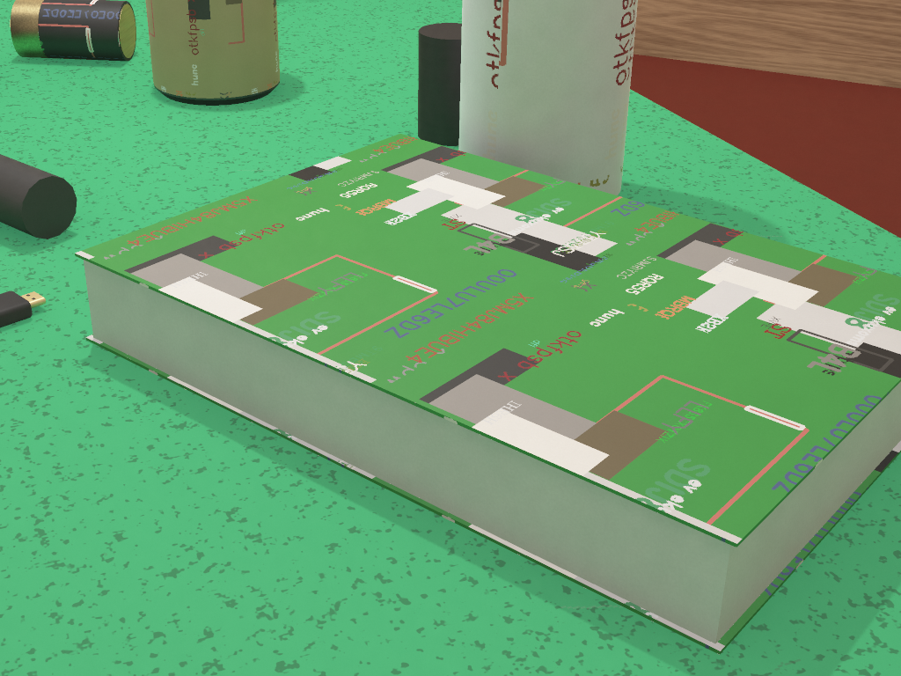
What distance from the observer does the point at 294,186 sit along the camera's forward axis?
451 mm

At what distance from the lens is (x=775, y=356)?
34.4 cm

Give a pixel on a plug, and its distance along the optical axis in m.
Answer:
[18,306], 0.418 m

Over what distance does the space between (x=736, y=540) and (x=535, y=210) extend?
19.0 centimetres

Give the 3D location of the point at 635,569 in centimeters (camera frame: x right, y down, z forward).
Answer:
(4.4, 5.5, 29.2)

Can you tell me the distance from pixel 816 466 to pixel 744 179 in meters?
0.281

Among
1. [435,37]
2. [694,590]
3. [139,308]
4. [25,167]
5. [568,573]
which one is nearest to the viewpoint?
[694,590]

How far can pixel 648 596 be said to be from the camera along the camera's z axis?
0.961 ft

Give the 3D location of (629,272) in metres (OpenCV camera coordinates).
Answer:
(0.056, -0.021, 0.391)

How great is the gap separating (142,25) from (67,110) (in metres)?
0.174

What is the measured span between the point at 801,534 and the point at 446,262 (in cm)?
14.2

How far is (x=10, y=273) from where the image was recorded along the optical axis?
1.492 feet

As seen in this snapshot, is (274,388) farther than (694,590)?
Yes

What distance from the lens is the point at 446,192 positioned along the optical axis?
44.9cm

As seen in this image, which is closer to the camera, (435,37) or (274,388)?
(274,388)

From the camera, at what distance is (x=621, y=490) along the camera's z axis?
28.5cm

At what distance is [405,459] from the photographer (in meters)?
0.331

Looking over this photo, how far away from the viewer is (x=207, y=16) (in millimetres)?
611
